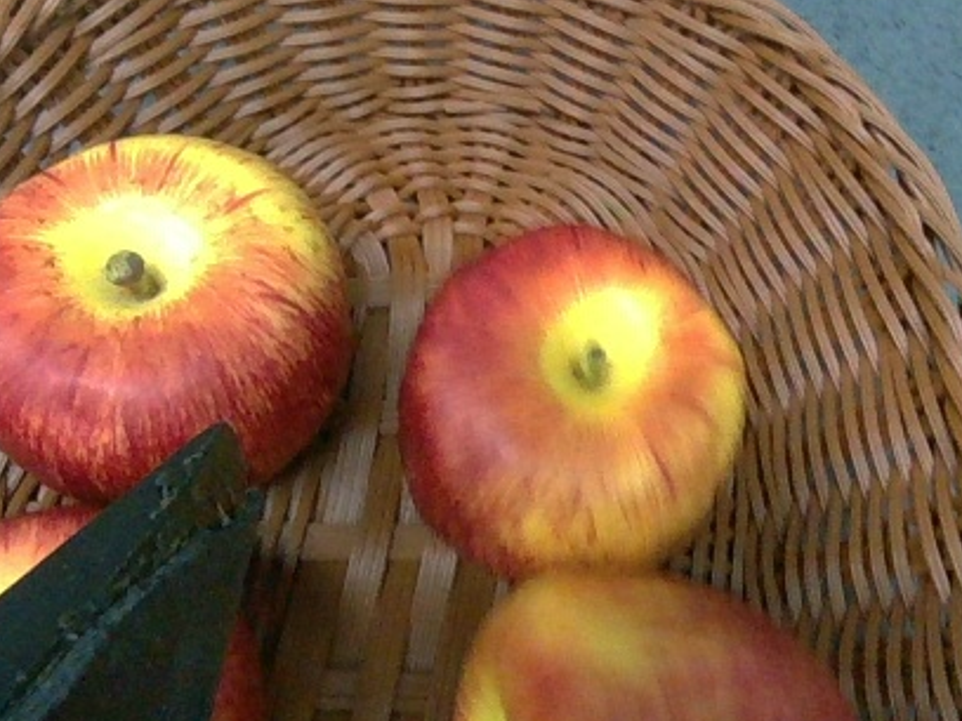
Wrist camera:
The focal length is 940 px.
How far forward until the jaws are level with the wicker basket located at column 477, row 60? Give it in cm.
About 17.4 cm.
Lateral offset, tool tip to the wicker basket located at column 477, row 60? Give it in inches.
Left by 1.0 in.
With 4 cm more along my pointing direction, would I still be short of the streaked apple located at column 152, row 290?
Yep.
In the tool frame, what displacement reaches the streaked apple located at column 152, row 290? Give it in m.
Left by 0.077 m / down by 0.022 m / forward by 0.063 m.
